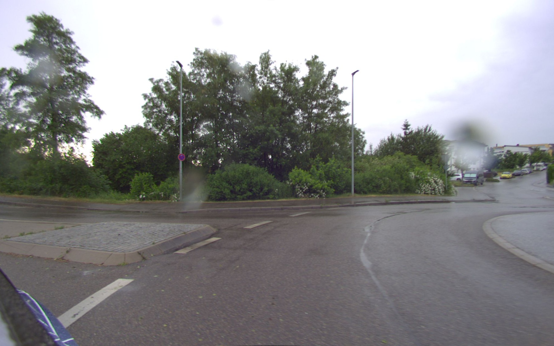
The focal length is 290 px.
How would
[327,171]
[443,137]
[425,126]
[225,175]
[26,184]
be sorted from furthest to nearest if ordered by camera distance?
[425,126] → [443,137] → [26,184] → [327,171] → [225,175]

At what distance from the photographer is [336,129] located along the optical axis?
2315cm

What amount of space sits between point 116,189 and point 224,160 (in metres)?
8.82

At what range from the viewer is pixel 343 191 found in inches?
779

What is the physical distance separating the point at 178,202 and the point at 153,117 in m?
7.64

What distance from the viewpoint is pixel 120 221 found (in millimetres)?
9713

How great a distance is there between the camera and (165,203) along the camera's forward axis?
53.2 ft

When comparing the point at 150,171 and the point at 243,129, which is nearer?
the point at 243,129

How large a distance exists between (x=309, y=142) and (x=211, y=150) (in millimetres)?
7069

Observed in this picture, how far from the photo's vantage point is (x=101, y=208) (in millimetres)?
14513

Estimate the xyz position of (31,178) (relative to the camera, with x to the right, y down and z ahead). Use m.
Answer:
(-15.79, 0.44, 18.85)

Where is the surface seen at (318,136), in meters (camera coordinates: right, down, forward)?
(3.68, -2.75, 23.14)

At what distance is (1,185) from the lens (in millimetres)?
19702

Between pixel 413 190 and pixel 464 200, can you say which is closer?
pixel 464 200

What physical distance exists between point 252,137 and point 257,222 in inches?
264

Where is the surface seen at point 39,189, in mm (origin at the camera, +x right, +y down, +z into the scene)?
(-14508, 1078, 17900)

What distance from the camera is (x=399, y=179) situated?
21252 mm

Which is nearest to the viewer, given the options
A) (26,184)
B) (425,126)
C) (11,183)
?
(11,183)

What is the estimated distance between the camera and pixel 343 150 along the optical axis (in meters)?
24.0

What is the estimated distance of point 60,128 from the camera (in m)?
19.0

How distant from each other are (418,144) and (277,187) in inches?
997

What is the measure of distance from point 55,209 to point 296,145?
15199mm

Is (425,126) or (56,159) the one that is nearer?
(56,159)
